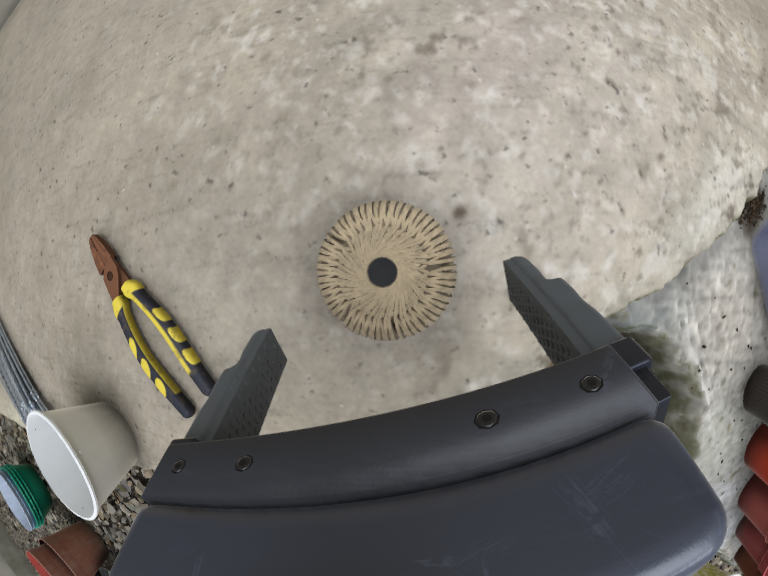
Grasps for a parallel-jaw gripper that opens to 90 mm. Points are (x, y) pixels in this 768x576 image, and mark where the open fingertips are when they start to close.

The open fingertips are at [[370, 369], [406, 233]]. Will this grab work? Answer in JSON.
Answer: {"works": false, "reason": "finger_hits_object"}

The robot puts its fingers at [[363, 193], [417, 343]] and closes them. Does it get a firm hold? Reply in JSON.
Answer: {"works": true}

